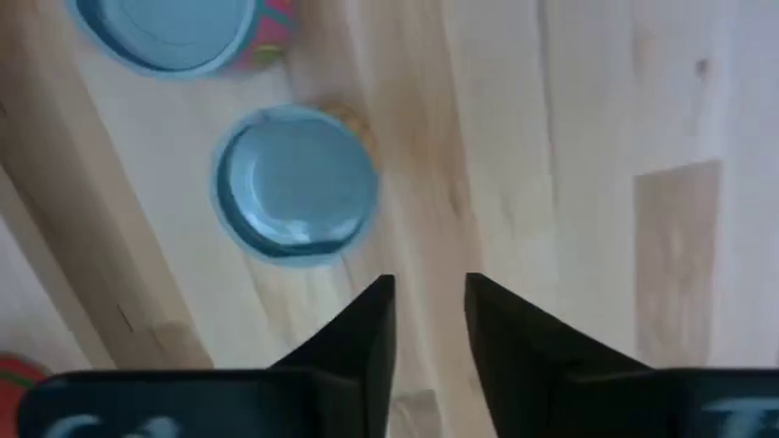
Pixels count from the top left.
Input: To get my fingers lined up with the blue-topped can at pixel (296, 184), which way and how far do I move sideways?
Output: 49 millimetres to the left.
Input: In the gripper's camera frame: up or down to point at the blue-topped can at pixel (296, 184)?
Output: Move up in the image.
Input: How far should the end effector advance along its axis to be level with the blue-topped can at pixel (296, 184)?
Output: Close to 56 millimetres.
